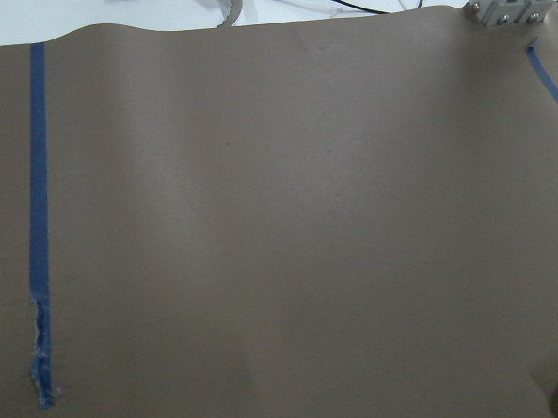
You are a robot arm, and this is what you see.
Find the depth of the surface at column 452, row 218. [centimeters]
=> 29.3
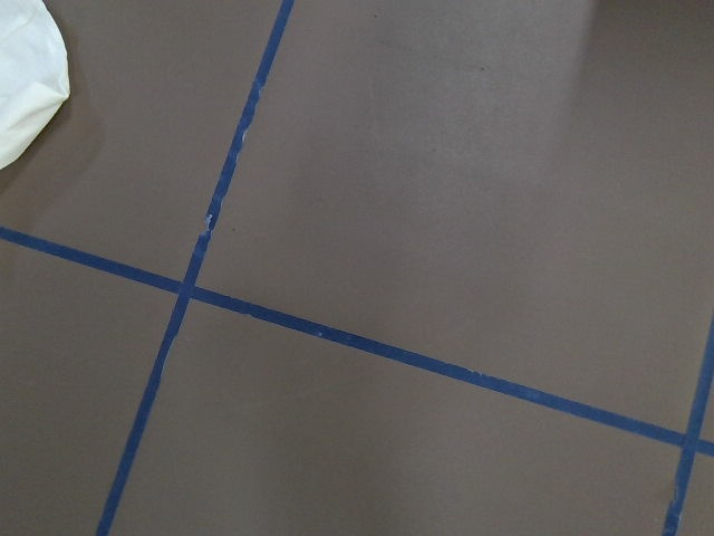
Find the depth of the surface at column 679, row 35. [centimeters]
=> 42.2
